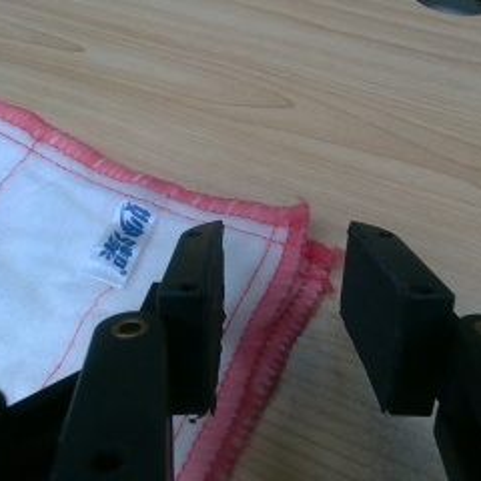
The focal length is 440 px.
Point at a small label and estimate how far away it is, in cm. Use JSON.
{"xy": [129, 229], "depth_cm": 13.4}
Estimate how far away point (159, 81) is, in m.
0.178
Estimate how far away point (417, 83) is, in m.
0.169
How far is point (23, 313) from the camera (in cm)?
12.3
